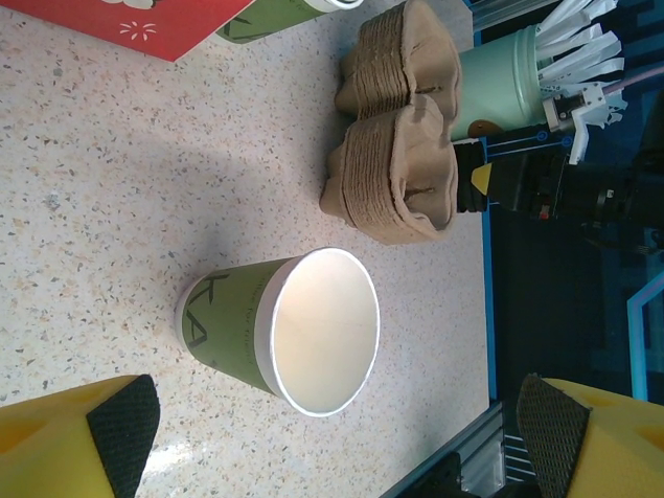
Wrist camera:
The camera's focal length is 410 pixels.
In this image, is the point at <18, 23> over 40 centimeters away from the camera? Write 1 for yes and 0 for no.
0
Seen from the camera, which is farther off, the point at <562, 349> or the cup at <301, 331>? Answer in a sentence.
Of the two, the point at <562, 349> and the cup at <301, 331>, the farther is the point at <562, 349>.
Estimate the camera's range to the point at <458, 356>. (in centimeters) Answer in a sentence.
The range from the camera to the point at <458, 356> is 60.5 centimeters.
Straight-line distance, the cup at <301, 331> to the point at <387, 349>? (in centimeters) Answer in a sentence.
In the real scene, the cup at <301, 331> and the point at <387, 349> are separated by 21.1 centimeters, point to point.
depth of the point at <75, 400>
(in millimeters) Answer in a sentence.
The point at <75, 400> has a depth from the camera of 76 millimeters.
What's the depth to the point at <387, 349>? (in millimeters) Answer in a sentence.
From where the picture was taken, the point at <387, 349> is about 456 millimeters away.
